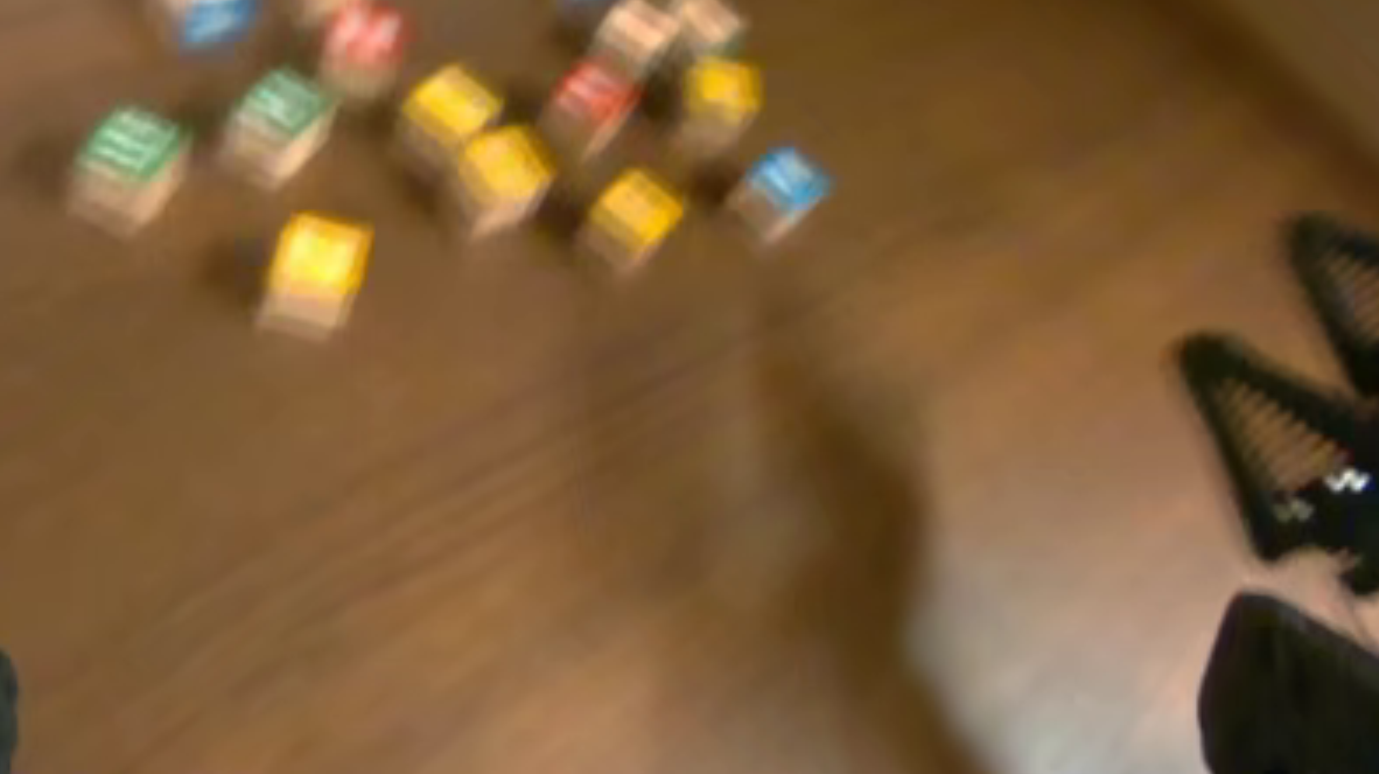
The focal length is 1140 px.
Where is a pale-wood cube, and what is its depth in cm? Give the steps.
Location: (131, 162)
Edge pixels: (101, 226), (157, 113)
Size in pixels = sqrt((157 - 101)^2 + (226 - 113)^2) = 126 px
Physical size ≈ 5.3 cm
Depth = focal length * physical size / size in pixels = 1140 * 5.3 / 126 = 48.0 cm
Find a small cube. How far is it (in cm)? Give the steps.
Location: (316, 267)
Edge pixels: (302, 335), (327, 219)
Size in pixels = sqrt((327 - 302)^2 + (335 - 219)^2) = 119 px
Physical size ≈ 4.9 cm
Depth = focal length * physical size / size in pixels = 1140 * 4.9 / 119 = 46.9 cm
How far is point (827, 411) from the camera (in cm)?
54.2
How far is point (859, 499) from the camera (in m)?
0.520
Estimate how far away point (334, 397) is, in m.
0.459
